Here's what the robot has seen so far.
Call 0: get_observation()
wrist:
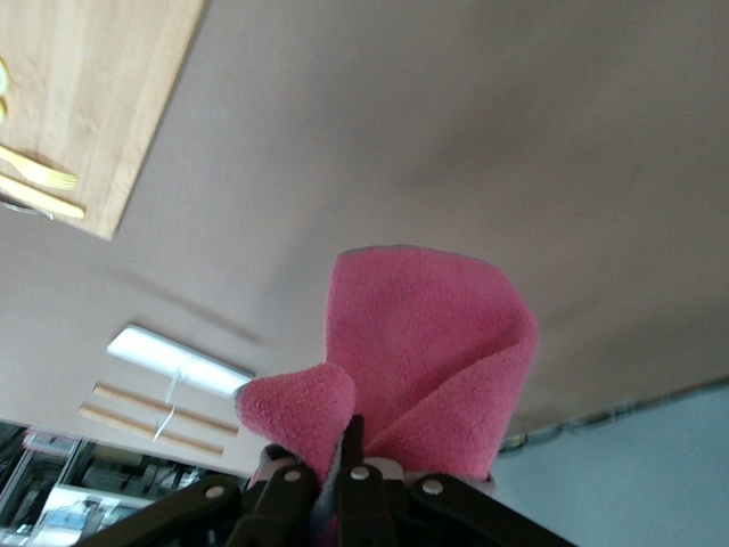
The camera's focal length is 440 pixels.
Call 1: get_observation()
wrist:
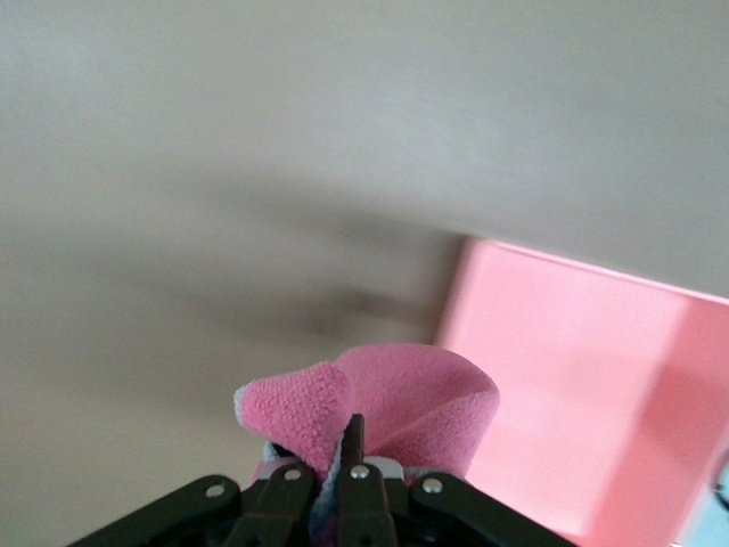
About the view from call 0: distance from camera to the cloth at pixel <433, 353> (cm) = 18
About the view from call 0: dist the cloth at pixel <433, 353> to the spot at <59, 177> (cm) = 45
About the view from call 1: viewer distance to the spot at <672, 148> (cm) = 40
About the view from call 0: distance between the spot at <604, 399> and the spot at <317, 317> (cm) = 54
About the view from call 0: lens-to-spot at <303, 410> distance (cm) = 13
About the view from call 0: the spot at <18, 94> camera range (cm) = 38
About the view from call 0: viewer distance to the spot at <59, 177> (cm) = 45
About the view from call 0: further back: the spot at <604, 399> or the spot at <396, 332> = spot at <604, 399>
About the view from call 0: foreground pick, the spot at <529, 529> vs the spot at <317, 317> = spot at <529, 529>
